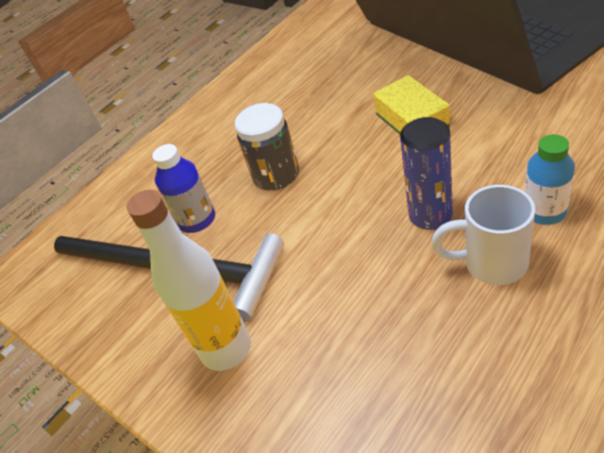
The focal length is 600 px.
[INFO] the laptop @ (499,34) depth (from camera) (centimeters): 77.5
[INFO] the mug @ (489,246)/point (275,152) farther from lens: point (275,152)
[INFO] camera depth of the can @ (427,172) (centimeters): 64.7
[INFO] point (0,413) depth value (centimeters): 144.6
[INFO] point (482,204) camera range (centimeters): 64.6
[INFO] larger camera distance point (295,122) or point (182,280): point (295,122)
